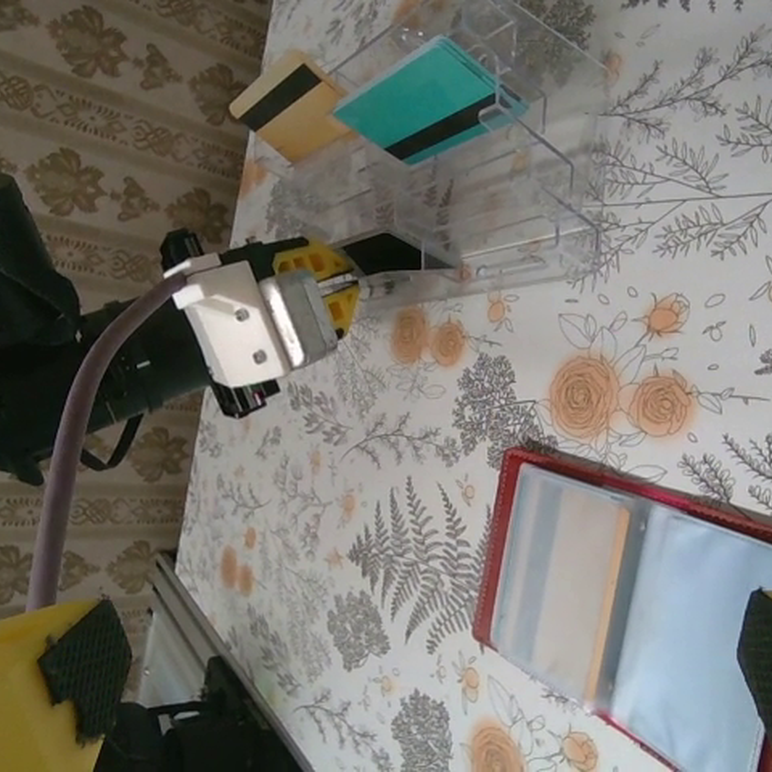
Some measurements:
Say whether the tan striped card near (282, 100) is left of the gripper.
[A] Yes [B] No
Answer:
A
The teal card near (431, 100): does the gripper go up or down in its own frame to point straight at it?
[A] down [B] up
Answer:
B
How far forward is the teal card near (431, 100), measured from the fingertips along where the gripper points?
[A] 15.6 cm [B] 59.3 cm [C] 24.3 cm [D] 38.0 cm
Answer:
C
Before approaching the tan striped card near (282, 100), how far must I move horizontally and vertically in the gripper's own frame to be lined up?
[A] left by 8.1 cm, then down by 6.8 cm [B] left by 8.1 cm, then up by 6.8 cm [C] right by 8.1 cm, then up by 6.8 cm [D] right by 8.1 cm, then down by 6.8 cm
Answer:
B
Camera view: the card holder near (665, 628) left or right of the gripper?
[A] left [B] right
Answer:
B
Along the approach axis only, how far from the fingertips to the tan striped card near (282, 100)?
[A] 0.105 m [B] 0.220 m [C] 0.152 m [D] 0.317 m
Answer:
D
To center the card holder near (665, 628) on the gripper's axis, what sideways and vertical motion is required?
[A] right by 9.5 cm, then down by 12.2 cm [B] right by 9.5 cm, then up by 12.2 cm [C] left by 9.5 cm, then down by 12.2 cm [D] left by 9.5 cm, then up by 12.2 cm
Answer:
A
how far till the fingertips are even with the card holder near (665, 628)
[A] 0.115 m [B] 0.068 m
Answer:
A
